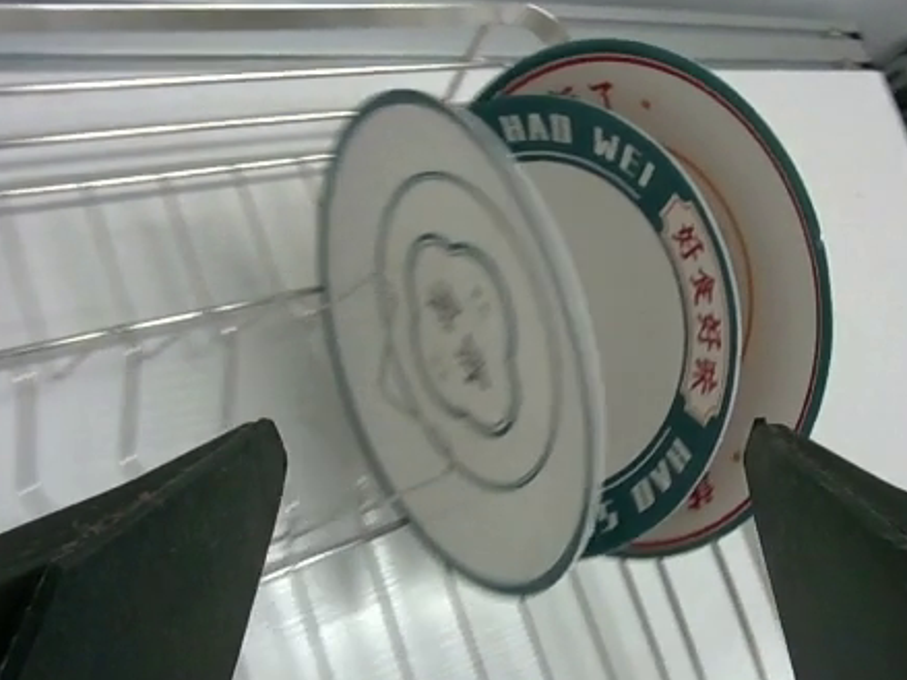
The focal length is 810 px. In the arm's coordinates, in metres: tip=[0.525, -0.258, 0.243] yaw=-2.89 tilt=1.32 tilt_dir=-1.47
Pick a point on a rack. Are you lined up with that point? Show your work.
Rack: at (100, 168)
Spot straight below the gripper: (257, 576)
Gap right in the picture ≈ -0.088 m
Gap up in the picture ≈ 0.162 m
Picture right, in the arm's axes = (cos(yaw), sin(yaw)) = (cos(-2.89), sin(-2.89)) = (-0.969, -0.249)
Picture up, in the arm's axes = (-sin(yaw), cos(yaw)) = (0.249, -0.969)
Move = gap right × picture right + gap up × picture up = -0.088 × (-0.969, -0.249) + 0.162 × (0.249, -0.969) = (0.126, -0.135) m
Target = tip + move = (0.525, -0.258) + (0.126, -0.135) = (0.651, -0.393) m
Length of the move = √(0.126² + (-0.135)²) = 0.185 m
Lined up (within 0.02 m)? 0.185 ≥ 0.02, so no
